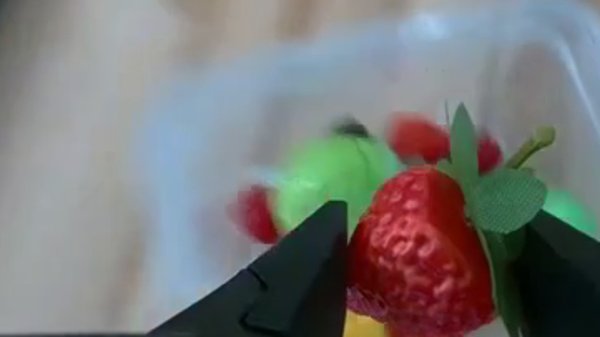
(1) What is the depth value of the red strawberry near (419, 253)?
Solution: 0.090 m
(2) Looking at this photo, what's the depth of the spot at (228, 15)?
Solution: 0.267 m
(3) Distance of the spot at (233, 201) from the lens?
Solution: 0.248 m
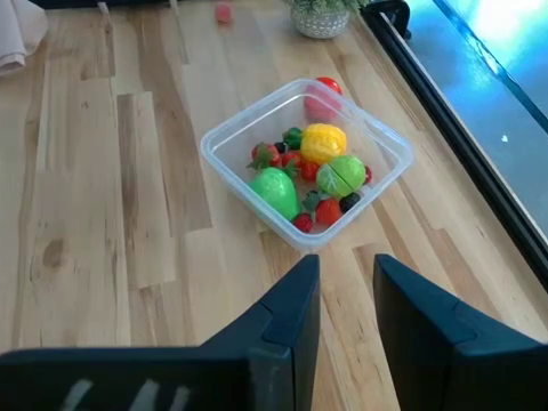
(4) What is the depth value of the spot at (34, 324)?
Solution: 0.347 m
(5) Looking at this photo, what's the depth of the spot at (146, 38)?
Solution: 0.594 m
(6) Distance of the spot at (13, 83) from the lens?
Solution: 0.527 m
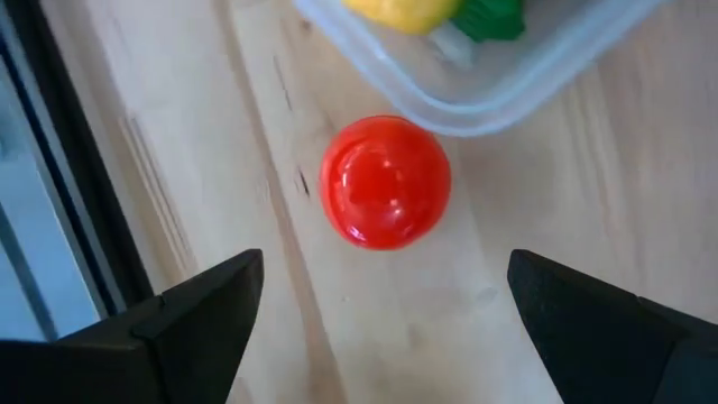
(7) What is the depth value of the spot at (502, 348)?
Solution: 0.183 m
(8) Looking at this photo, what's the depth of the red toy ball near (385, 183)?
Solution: 0.134 m
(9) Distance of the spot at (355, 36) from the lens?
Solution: 0.161 m
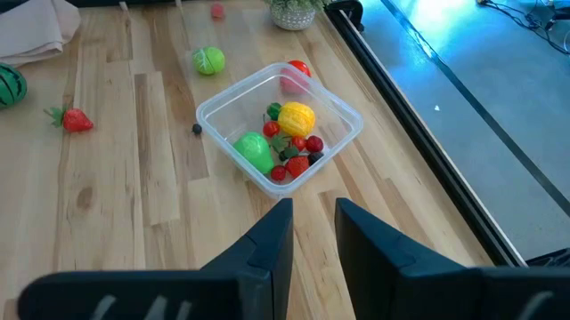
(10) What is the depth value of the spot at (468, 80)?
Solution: 2.131 m
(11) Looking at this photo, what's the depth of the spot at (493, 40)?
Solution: 2.482 m
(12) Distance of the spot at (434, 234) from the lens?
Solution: 0.389 m
